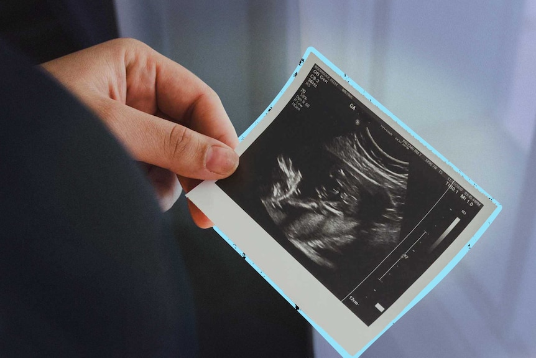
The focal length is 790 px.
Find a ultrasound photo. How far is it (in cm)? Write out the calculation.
Position in the image: (346, 197)
Edges: (272, 122), (423, 271)
Size in the image = sqrt((423 - 272)**2 + (271 - 122)**2) = 212 px
Real size ~ 9.7 cm
Depth = focal length * real size / size in the image = 790 * 9.7 / 212 = 36.1 cm
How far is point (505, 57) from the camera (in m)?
0.415
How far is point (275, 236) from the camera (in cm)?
36.2
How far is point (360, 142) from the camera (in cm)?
36.6
